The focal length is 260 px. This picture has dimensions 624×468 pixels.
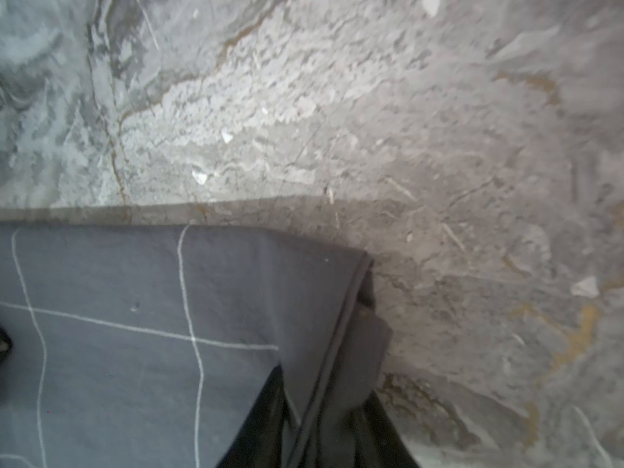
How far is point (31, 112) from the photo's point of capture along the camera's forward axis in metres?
0.142

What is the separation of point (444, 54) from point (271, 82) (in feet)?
0.188

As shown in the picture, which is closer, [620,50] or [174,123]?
[620,50]

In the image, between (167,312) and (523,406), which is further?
(167,312)

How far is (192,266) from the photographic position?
112mm

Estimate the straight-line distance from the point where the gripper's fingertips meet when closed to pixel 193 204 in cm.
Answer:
8.5

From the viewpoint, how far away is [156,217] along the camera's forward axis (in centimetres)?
12.0

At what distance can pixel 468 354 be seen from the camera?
3.25 inches

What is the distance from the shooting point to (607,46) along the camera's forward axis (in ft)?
0.207

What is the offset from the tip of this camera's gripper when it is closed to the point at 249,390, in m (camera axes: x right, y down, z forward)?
(-0.030, 0.008, 0.011)

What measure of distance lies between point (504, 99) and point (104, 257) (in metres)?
0.169

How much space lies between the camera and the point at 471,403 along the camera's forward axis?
0.084m

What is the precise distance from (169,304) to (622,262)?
0.509 ft

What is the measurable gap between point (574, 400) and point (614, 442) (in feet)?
0.047

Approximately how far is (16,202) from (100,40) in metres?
0.101

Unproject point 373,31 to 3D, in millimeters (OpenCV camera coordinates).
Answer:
(20, -60, 82)

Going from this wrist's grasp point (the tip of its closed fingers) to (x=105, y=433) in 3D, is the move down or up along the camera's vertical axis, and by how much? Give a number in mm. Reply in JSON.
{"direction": "down", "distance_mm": 35}

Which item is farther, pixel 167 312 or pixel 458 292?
pixel 167 312

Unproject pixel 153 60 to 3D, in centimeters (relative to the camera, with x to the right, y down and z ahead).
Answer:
(-6.6, -6.7, 11.2)

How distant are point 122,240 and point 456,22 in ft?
0.492

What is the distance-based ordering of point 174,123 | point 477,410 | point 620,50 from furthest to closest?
1. point 174,123
2. point 477,410
3. point 620,50

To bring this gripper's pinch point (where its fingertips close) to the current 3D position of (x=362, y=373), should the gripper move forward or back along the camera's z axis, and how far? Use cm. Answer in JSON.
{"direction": "back", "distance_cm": 1.8}

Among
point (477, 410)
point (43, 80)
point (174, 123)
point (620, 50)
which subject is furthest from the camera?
point (43, 80)

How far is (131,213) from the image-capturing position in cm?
12.5

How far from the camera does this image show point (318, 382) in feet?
0.238

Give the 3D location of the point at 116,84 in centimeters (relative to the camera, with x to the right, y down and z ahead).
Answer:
(-8.6, -6.2, 12.0)

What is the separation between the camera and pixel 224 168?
0.348 ft
